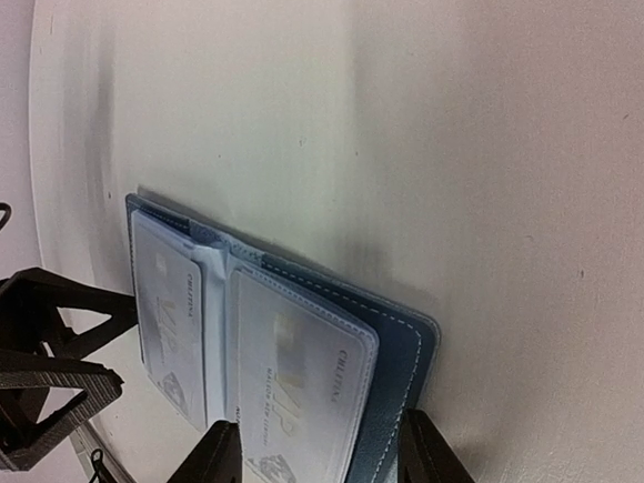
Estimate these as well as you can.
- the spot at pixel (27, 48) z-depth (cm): 38.9
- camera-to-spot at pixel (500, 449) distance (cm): 8.1
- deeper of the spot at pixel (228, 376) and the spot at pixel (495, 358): spot at pixel (228, 376)
